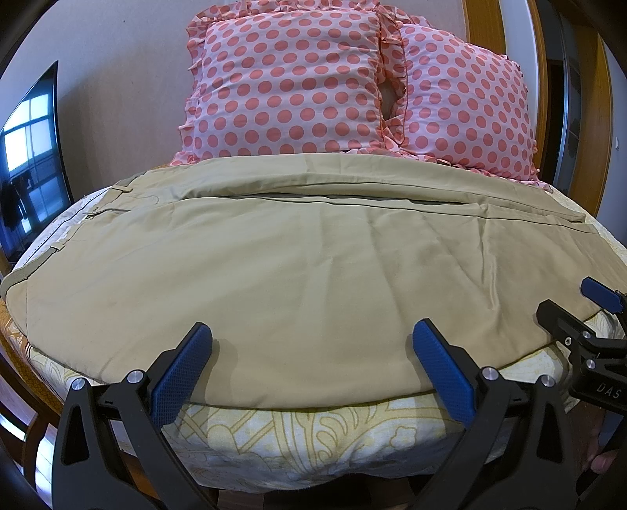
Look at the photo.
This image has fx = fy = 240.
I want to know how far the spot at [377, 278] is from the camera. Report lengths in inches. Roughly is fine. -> 6 inches
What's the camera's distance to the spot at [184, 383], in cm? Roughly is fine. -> 7 centimeters
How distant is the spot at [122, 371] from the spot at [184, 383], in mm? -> 52 millimeters
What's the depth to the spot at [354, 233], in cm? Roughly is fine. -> 18 centimeters
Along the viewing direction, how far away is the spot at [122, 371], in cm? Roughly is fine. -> 9 centimeters
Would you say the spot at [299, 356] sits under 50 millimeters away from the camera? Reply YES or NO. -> NO
